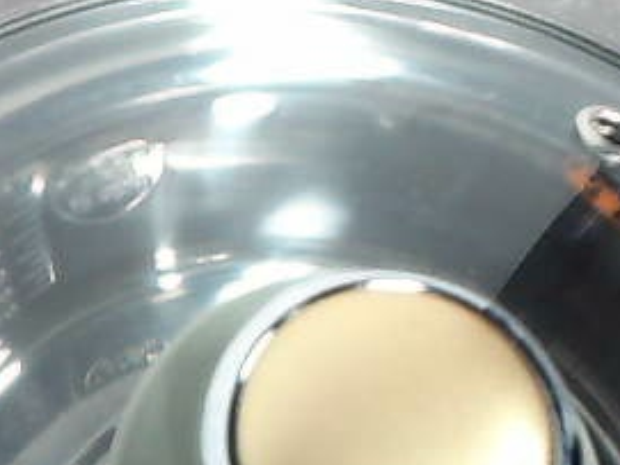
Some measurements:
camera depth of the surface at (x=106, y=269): 23.4 cm
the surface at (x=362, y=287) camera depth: 13.9 cm
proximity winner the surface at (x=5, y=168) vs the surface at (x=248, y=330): the surface at (x=248, y=330)
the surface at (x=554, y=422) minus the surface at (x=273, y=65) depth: -9.5 cm
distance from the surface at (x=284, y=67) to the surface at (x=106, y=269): 6.0 cm
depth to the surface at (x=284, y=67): 22.7 cm
